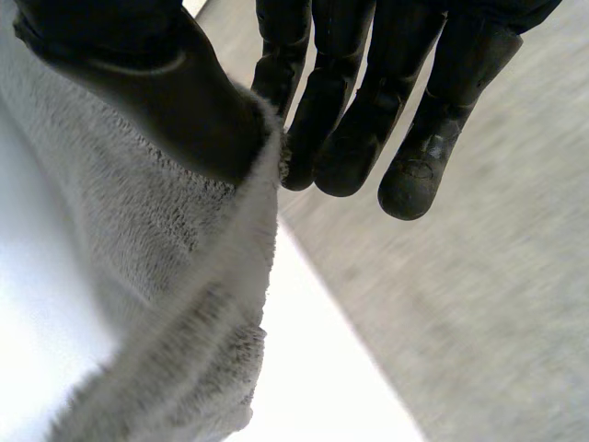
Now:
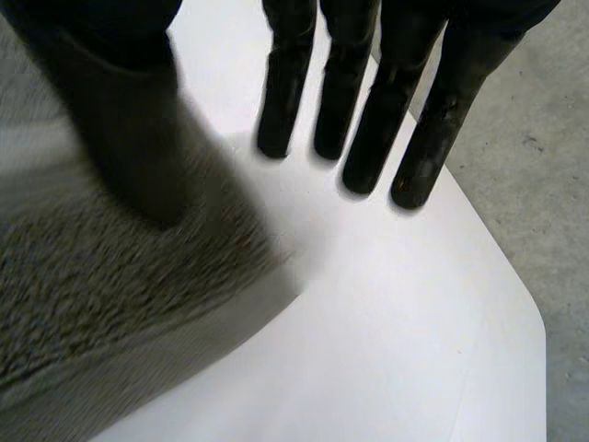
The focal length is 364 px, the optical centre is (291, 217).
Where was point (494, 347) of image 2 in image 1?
out of view
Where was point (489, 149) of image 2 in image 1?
[403, 353]
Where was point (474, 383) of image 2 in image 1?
out of view
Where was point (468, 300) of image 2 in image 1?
out of view
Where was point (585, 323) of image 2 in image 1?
out of view
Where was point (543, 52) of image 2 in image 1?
[426, 295]
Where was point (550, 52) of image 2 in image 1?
[430, 296]
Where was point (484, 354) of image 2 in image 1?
out of view
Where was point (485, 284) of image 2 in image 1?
out of view
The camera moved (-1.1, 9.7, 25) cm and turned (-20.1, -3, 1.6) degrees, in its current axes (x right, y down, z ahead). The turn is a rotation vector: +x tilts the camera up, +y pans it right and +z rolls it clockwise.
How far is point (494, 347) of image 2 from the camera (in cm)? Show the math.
In image 1: out of view, so can't triangulate
Estimated depth ≈ 36.8 cm
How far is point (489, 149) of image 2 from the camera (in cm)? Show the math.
In image 1: (403, 353)
Lens distortion: small
Without the rotation = (403, 353) rotated by (20.1, 3, -1.6) degrees = (418, 217)
Shift in x = 418 − 489 = -71 px
Pixels from centre = 418 − 291 = 127 px
Depth = (focal length × move right − pixels from centre × move ahead) ÷ shift = (364 × (-1.1) − 127 × 25) ÷ (-71) = (-400.4 − 3175) ÷ (-71) = -3575.4 ÷ (-71) = 50.4 cm
